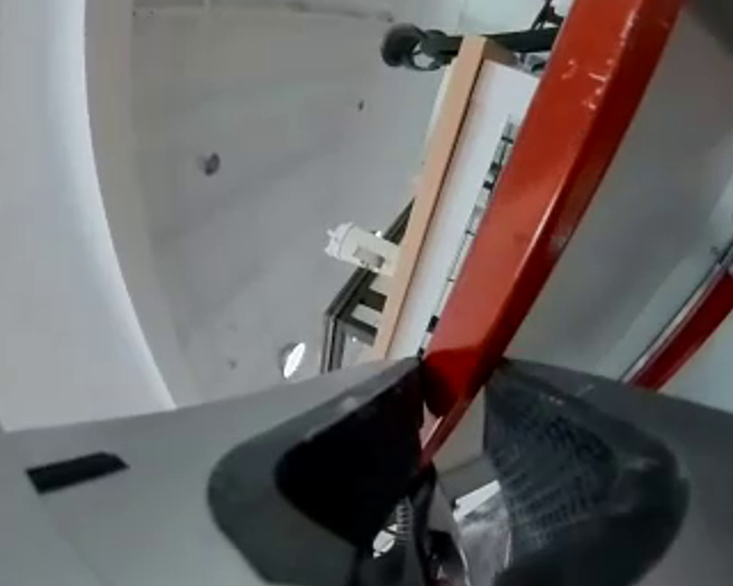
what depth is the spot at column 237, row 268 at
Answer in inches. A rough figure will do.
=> Looking through the camera, the spot at column 237, row 268 is about 200 in away.
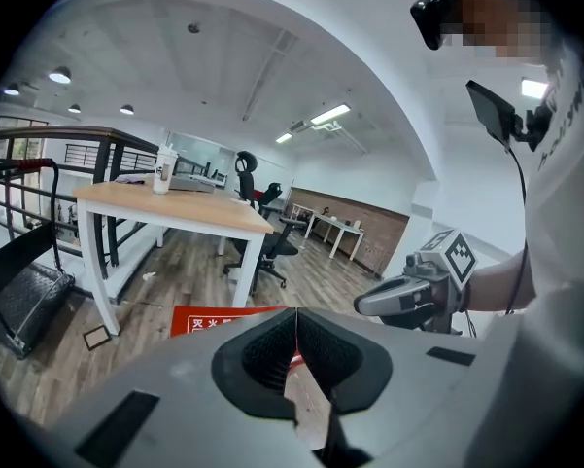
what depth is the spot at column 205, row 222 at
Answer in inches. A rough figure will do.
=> Looking through the camera, the spot at column 205, row 222 is about 19 in away.
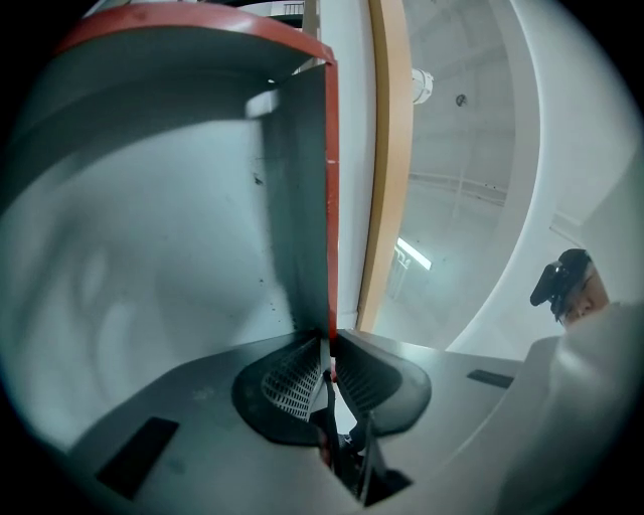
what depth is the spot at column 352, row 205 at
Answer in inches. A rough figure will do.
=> Looking through the camera, the spot at column 352, row 205 is about 6 in away.
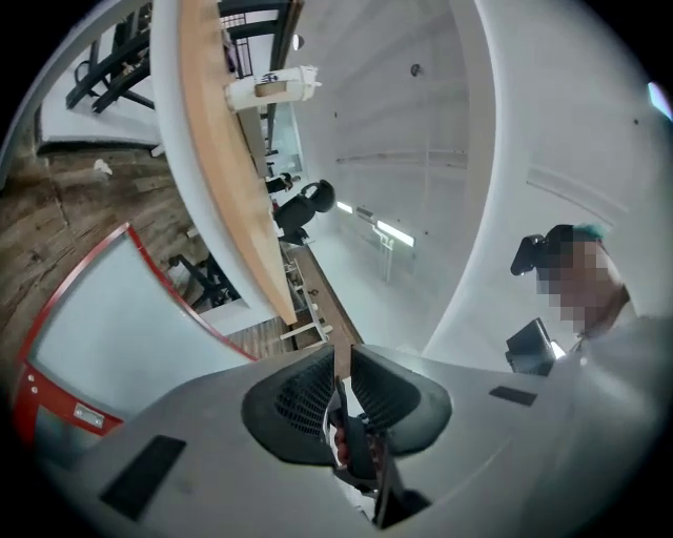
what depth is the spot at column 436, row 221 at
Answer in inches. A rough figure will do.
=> Looking through the camera, the spot at column 436, row 221 is about 108 in away.
